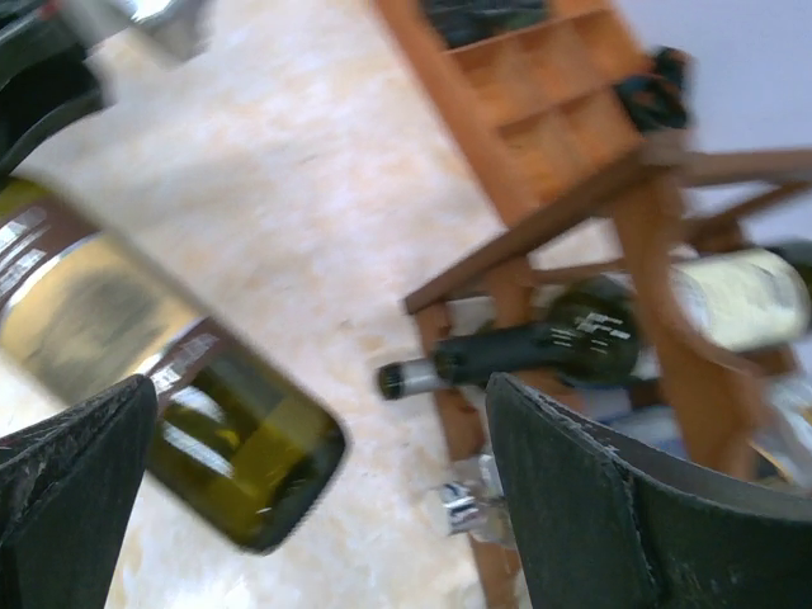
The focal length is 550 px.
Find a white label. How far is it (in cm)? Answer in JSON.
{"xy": [741, 292], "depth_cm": 33.2}
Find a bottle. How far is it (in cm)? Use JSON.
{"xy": [91, 317], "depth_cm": 21.2}
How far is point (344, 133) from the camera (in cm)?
50.7
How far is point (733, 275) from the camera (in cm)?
33.7
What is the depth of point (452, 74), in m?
0.510
